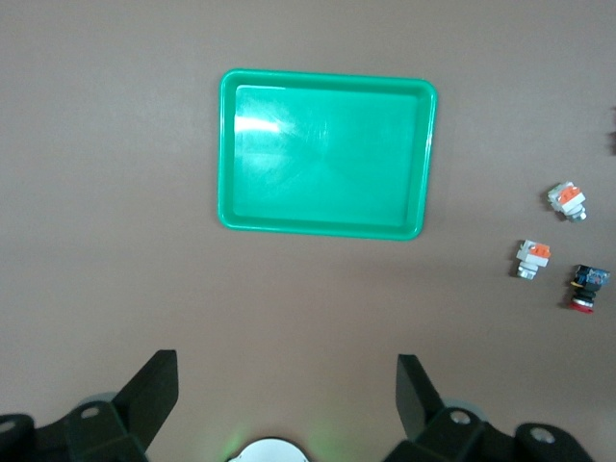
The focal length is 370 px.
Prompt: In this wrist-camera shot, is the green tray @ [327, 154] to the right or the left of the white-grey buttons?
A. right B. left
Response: B

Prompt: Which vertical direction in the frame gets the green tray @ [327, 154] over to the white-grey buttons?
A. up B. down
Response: B

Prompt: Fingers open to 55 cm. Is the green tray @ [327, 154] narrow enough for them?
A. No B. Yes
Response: B

